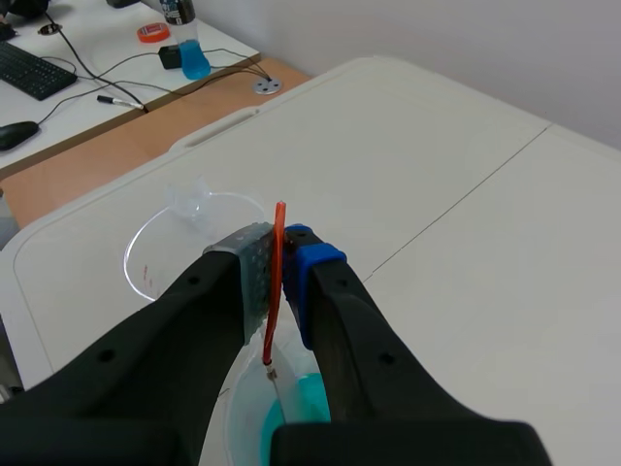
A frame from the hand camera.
Q1. For the surface at [193, 35] and the surface at [571, 249], which is farther from the camera?
A1. The surface at [193, 35] is farther.

Q2. does the surface at [155, 280] sit further than 50 centimetres away from the lens
A2. No

Q3. Which is nearer to us in this shot, the surface at [378, 23] or the surface at [374, 114]?
A3. The surface at [374, 114] is closest.

Q4. Is the surface at [212, 79] at a shallower depth than the surface at [531, 322]?
A4. No

Q5. I'd like to know the distance between the surface at [531, 322] and the surface at [193, 35].
A5. Roughly 92.9 centimetres in a straight line.

